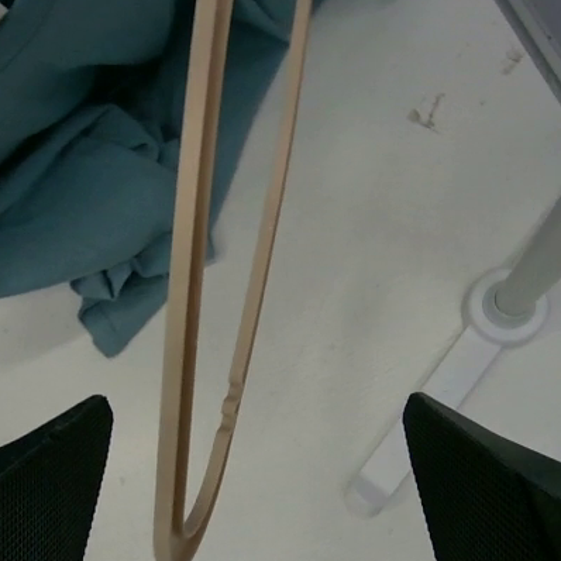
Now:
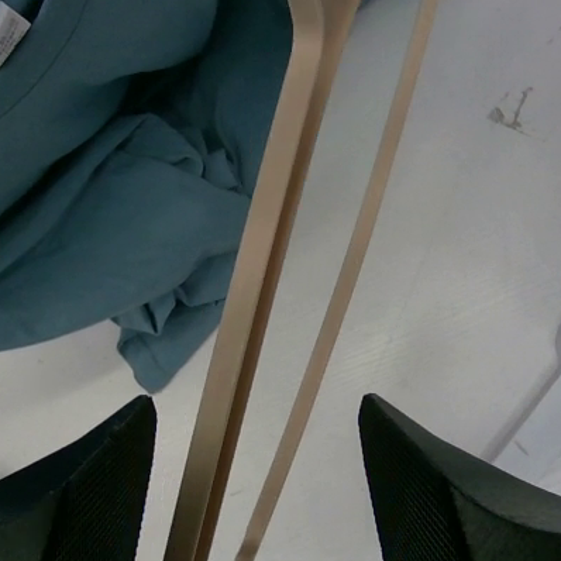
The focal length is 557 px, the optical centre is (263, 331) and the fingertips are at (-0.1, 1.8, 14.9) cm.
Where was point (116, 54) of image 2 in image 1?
[82, 44]
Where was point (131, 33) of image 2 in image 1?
[96, 27]
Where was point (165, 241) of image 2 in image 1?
[122, 215]
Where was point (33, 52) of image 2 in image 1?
[10, 33]
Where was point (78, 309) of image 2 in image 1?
[42, 271]
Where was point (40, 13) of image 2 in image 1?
[16, 0]
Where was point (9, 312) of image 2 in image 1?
out of view
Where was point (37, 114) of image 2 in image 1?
[11, 89]
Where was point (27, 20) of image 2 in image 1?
[5, 6]
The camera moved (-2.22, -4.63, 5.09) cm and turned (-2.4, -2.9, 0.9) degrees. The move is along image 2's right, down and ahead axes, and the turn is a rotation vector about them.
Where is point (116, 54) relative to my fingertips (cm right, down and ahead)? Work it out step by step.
In image 1: (82, 44)
Lens distortion: small
Corrected for the turn = (82, 44) rotated by (2.4, 2.9, -0.9) degrees = (104, 21)
Disparity in y = 21 − 54 = -33 px
Pixels from centre = 21 − 331 = -310 px
Depth = (focal length × move down − pixels from centre × move ahead) ÷ disparity = (557 × (-4.63) − (-310) × 5.09) ÷ (-33) = (-2578.91 − (-1577.9)) ÷ (-33) = -1001.01 ÷ (-33) = 30.3 cm
Right of the camera ≈ -8.1 cm
Down from the camera ≈ -15.3 cm
Offset = (right, down, depth) − fingertips = (-8.1, -15.3, 30.3) − (-0.1, 1.8, 14.9) = (-8.0, -17.1, 15.4) cm
Would closing now pinch that exact spot? no
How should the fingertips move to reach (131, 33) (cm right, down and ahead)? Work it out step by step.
In image 1: (96, 27)
Lens distortion: small
Corrected for the turn = (96, 27) rotated by (2.4, 2.9, -0.9) degrees = (118, 3)
Disparity in y = 3 − 33 = -30 px
Pixels from centre = 3 − 331 = -328 px
Depth = (focal length × move down − pixels from centre × move ahead) ÷ disparity = (557 × (-4.63) − (-328) × 5.09) ÷ (-30) = (-2578.91 − (-1669.52)) ÷ (-30) = -909.39 ÷ (-30) = 30.3 cm
Right of the camera ≈ -7.3 cm
Down from the camera ≈ -16.4 cm
Offset = (right, down, depth) − fingertips = (-7.3, -16.4, 30.3) − (-0.1, 1.8, 14.9) = (-7.2, -18.2, 15.4) cm
Would closing now pinch that exact spot? no
